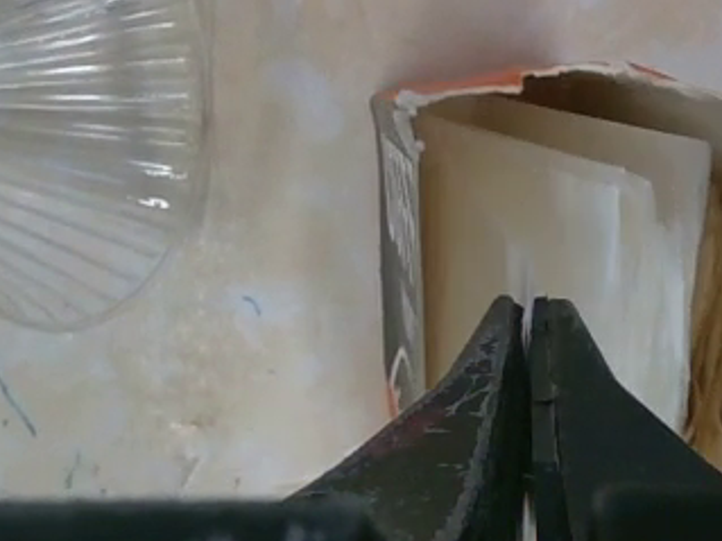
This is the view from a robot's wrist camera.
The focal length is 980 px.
Q: What's the depth of the surface at (37,279) in this frame? Tell me briefly.
A: Roughly 27.6 centimeters from the viewpoint.
Q: How far is the surface at (342,324) from where the picture was taken? Tell me briefly.
A: About 27.7 centimeters from the camera.
Q: does the camera sit more than 20 centimeters from the surface at (7,155)
(Y/N)
A: Y
Q: Tell me if the surface at (508,381) is farther away than the surface at (315,159). (Y/N)
A: N
